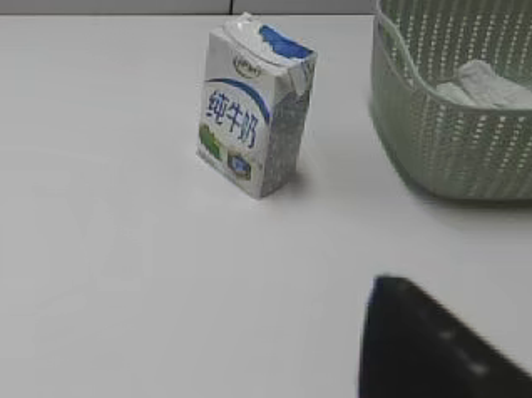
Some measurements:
For a two-finger grasp, how wide is the blue-and-white carton (inches)?
2.8

distance camera the blue-and-white carton
Use inches.
19.9

